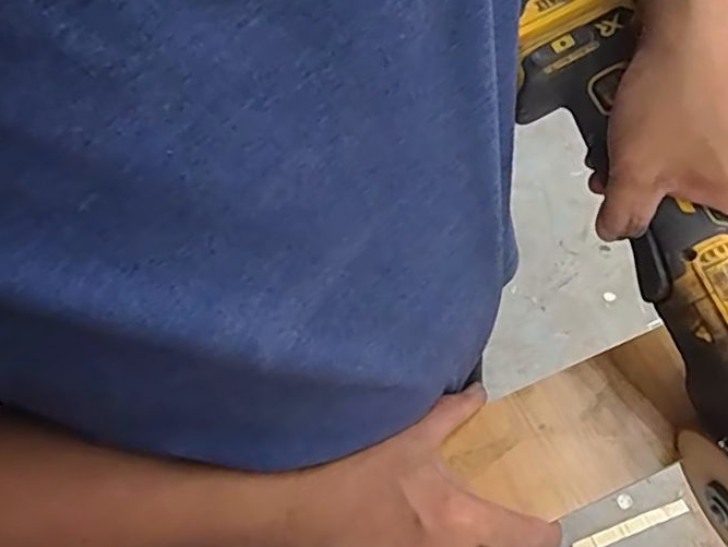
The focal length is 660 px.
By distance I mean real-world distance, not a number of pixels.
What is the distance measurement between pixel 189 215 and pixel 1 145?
6.1 centimetres

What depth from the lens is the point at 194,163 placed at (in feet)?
0.720

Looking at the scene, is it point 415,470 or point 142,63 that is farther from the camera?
point 415,470

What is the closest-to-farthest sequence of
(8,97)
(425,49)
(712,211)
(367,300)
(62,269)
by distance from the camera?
(8,97), (62,269), (425,49), (367,300), (712,211)

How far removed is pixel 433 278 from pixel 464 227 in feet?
0.100

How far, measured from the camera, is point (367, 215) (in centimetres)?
28.2

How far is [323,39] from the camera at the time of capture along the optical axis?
22.6cm

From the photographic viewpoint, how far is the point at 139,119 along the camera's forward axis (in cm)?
20.1

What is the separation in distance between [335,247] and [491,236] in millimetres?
113

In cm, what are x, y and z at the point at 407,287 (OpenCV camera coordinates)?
(2.2, 0.7, 32.3)

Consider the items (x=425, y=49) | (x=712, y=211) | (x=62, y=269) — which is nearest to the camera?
(x=62, y=269)

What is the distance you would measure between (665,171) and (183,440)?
0.910ft

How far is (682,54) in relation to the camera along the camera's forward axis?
12.45 inches

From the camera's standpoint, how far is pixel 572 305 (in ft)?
4.973

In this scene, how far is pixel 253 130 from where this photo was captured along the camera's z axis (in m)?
0.229

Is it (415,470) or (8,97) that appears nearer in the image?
(8,97)

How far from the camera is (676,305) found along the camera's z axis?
34.8cm

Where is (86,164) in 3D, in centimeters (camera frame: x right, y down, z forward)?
(-8.1, -3.2, 19.8)

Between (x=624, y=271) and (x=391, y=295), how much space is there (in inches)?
56.47

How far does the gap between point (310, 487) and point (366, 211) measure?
162 millimetres

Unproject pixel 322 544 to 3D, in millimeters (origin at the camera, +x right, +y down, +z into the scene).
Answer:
(-22, 144, 349)

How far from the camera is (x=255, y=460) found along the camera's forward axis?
33.8cm

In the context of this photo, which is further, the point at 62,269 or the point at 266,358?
the point at 266,358
